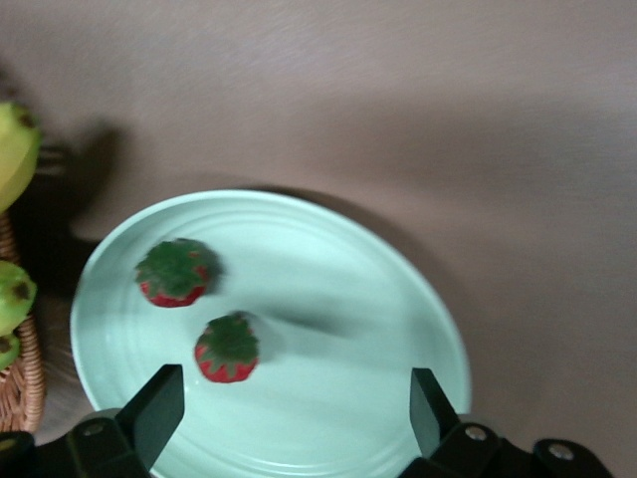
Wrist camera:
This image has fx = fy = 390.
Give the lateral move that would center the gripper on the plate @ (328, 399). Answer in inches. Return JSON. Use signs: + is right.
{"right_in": 0.6}
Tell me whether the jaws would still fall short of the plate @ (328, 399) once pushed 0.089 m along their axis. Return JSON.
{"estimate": false}
